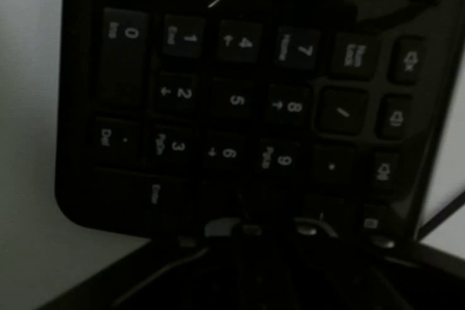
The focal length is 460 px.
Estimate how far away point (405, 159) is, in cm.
16.3
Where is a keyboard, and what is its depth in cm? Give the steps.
Pixel: (260, 54)
Opposite edges: (60, 85), (452, 88)
Span in pixels = √((452 − 60)² + (88 − 85)²) = 392 px
Real span ≈ 13.5 cm
Depth = focal length × real span ÷ span in pixels = 460 × 13.5 ÷ 392 = 15.8 cm
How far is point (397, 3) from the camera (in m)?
0.15
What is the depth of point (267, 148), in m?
0.17
